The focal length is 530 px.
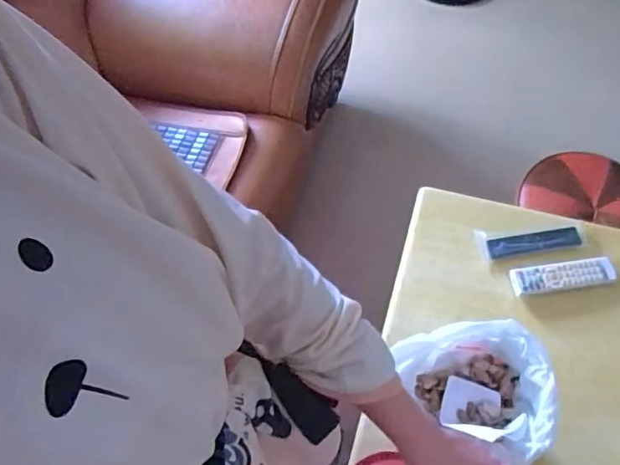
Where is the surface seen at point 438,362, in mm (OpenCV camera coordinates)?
(178, 179, 714)

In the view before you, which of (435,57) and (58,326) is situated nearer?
(58,326)

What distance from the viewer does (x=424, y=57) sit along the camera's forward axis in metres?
2.20

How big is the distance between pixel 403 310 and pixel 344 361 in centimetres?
51.4

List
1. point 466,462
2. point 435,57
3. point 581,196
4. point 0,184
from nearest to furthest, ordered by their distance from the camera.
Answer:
1. point 0,184
2. point 466,462
3. point 581,196
4. point 435,57

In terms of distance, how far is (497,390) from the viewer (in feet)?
2.33

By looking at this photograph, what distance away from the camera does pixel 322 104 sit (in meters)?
1.53

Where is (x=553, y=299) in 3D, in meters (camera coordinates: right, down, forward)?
(0.428, 0.118, 0.900)

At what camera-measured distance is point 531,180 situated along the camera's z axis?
128.5cm

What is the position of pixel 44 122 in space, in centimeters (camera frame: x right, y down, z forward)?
(-12.2, -5.1, 25.0)

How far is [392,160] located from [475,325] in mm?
1331

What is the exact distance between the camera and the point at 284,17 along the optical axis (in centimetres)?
131.3

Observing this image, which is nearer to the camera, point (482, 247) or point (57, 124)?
point (57, 124)

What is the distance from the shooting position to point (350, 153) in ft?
6.60

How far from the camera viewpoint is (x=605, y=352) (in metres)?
0.87

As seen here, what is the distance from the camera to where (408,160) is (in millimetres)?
1962

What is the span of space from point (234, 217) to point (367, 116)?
169.1 centimetres

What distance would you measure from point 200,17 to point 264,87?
0.27 meters

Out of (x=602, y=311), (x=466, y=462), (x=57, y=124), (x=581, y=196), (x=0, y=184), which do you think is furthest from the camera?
(x=581, y=196)

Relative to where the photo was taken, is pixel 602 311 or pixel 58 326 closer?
pixel 58 326

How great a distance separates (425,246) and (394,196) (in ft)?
3.21

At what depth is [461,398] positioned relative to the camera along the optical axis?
69.8cm

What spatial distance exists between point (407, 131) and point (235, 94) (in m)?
0.79
